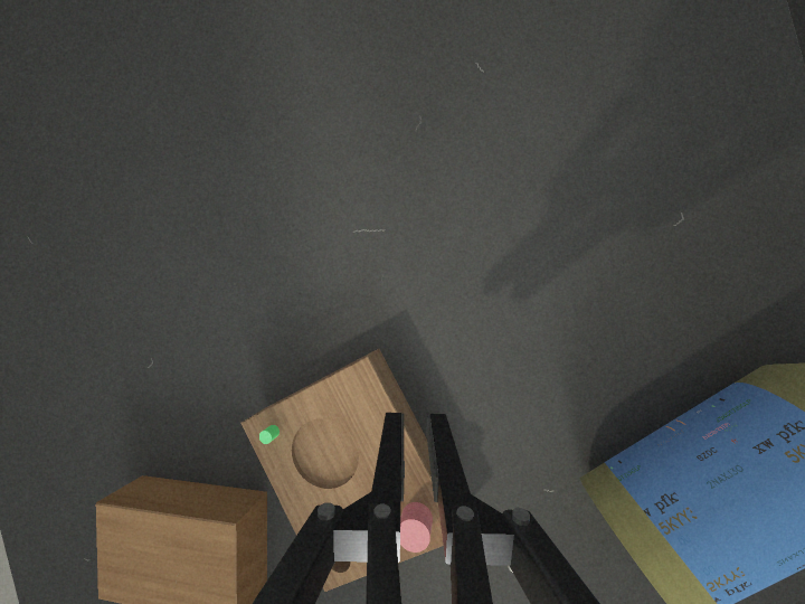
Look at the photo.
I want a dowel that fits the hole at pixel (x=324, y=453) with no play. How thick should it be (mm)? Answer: 40
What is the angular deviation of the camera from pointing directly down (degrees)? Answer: 11
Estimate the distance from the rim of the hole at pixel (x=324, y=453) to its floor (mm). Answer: 3
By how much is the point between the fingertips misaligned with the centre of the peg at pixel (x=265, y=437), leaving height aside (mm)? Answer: 92
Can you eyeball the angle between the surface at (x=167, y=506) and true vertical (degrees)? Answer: 0
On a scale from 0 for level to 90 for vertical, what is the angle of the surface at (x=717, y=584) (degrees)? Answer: 7
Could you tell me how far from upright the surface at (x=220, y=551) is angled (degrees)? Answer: 90
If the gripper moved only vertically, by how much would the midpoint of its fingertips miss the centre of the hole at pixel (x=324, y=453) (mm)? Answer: 67
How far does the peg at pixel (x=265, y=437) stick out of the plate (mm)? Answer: 8
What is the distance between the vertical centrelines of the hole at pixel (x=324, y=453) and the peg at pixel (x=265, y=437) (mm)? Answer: 33
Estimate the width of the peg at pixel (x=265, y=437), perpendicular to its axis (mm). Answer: 8
